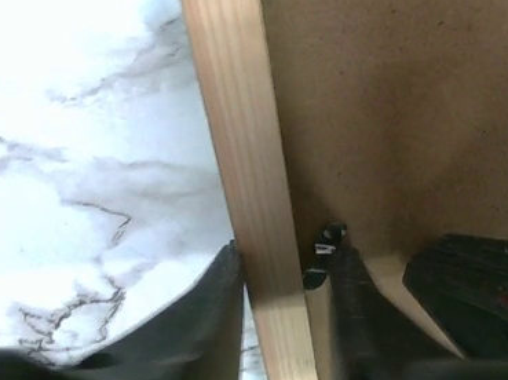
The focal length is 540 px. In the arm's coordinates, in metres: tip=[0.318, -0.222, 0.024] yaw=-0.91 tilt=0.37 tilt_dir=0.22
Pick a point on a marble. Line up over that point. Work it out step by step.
Marble: at (48, 200)
Spot straight below the gripper: (294, 260)
Error right in the picture ≈ -0.063 m
Error up in the picture ≈ 0.018 m
Picture right, in the arm's axes = (cos(yaw), sin(yaw)) = (cos(-0.91), sin(-0.91)) = (0.614, -0.790)
Picture up, in the arm's axes = (-sin(yaw), cos(yaw)) = (0.790, 0.614)
Move = error right * picture right + error up * picture up = -0.063 * (0.614, -0.790) + 0.018 * (0.790, 0.614) = (-0.024, 0.061) m
New position = tip + move = (0.318, -0.222) + (-0.024, 0.061) = (0.294, -0.161) m
Length of the move = sqrt((-0.024)^2 + 0.061^2) = 0.066 m
Lined up before the move (within 0.02 m)? 0.066 >= 0.02, so no
